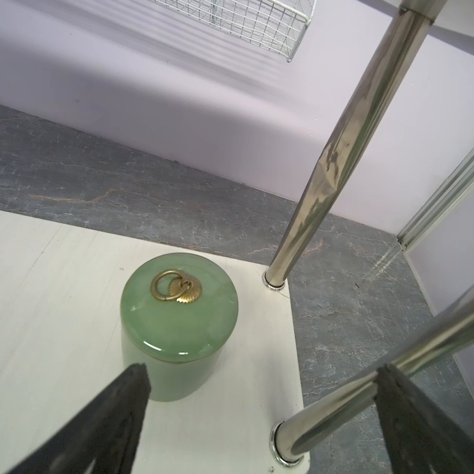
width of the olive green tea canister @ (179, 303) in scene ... 7.3 cm
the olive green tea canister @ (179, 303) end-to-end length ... 10.9 cm
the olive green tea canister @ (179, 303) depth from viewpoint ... 17.6 cm
